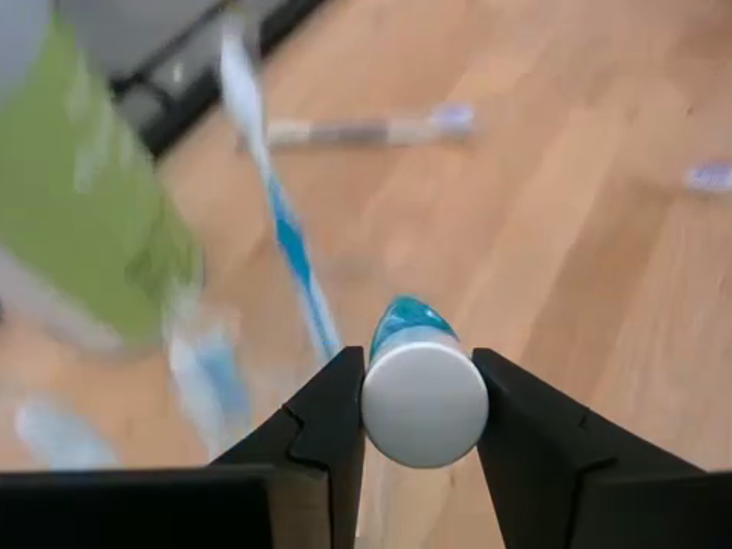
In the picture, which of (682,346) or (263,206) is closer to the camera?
(682,346)

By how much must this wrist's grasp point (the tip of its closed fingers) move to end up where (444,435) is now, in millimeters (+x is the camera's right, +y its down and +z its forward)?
(2, 8, -23)

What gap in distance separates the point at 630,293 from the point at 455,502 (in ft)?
0.569

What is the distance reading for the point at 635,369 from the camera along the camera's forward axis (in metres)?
0.291

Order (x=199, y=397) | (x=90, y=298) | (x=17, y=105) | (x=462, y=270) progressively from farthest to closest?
(x=462, y=270)
(x=199, y=397)
(x=90, y=298)
(x=17, y=105)

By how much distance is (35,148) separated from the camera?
17.9 cm

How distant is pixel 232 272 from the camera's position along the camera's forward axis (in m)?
0.334

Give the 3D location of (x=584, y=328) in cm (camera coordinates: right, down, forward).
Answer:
(13.6, 3.4, 30.5)

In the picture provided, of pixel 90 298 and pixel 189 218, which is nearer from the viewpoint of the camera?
pixel 90 298

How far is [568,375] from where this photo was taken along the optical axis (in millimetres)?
292

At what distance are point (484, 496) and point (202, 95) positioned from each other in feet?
1.160

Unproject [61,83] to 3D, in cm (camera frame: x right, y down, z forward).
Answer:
(-11.2, -7.0, 18.2)

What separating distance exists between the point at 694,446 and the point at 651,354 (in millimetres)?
54

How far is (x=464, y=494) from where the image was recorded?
263mm

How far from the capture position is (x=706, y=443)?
0.270 meters

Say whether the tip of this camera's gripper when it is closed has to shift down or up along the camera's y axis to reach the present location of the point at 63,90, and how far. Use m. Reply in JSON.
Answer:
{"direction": "up", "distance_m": 0.088}

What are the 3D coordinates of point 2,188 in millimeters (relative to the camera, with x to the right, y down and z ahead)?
(-131, -31, 178)

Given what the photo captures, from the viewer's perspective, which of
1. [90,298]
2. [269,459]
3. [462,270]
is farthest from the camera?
[462,270]

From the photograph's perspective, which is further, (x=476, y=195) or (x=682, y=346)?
(x=476, y=195)

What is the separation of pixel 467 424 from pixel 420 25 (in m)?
0.444

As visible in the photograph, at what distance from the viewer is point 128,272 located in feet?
0.823

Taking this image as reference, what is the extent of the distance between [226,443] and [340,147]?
0.228 meters

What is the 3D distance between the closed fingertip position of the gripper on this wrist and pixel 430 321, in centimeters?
1.1

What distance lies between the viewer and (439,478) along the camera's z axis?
0.268m

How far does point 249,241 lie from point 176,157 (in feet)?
0.334

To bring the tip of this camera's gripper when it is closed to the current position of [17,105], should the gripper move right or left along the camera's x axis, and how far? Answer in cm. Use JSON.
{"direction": "left", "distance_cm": 12.9}

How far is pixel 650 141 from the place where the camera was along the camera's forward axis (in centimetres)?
37.5
